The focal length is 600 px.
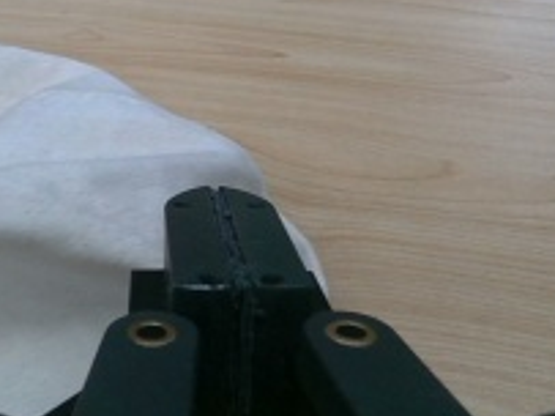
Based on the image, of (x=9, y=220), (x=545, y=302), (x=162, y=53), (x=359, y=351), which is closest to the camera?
(x=359, y=351)

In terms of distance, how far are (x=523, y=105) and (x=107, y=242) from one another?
21.2 cm

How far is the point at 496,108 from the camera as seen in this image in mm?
270

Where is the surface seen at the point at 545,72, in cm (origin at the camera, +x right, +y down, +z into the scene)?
(11.6, -6.0, 28.8)

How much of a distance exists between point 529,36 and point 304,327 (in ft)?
0.90

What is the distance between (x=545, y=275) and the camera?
216 millimetres

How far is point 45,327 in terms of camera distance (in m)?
0.13

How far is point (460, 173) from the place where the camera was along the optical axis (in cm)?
24.4

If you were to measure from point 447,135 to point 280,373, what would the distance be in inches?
7.74

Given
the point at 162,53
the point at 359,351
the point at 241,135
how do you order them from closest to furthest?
1. the point at 359,351
2. the point at 241,135
3. the point at 162,53

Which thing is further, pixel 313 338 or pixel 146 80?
pixel 146 80

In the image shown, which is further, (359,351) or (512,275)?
(512,275)

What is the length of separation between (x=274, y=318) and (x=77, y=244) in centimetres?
5.3

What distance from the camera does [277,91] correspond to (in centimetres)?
27.0

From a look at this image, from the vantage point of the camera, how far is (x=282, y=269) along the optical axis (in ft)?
0.28

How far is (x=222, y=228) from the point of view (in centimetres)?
9.6

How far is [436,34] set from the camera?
0.30 m

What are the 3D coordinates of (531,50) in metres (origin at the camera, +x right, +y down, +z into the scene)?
(0.114, -0.073, 0.298)

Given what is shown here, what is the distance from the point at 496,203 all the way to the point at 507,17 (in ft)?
0.41

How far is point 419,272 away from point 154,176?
0.11 meters

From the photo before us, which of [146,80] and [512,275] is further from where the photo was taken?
[146,80]

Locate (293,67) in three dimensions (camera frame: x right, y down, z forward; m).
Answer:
(0.007, -0.066, 0.283)

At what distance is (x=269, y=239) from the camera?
0.09 meters
